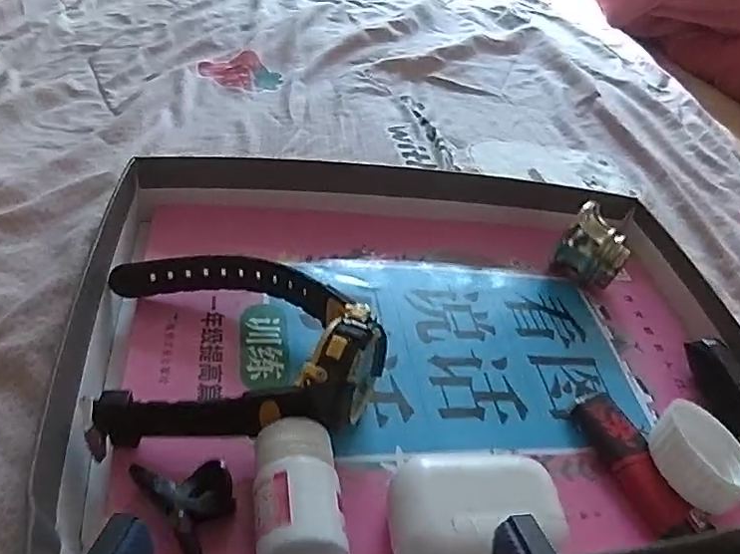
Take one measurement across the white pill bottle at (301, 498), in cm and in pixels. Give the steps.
True span ≈ 2.6 cm
Edges: (252, 501), (339, 496)
Span in pixels = √((339 − 252)² + (501 − 496)²) = 87 px
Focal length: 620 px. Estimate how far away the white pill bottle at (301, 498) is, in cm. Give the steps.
Distance = focal length × true span ÷ span in pixels = 620 × 2.6 ÷ 87 = 18.5 cm
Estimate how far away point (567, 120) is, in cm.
51.3
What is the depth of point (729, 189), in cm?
47.9
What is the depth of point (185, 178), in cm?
30.9
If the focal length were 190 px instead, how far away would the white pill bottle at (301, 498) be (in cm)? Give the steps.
Distance = focal length × true span ÷ span in pixels = 190 × 2.6 ÷ 87 = 5.7 cm
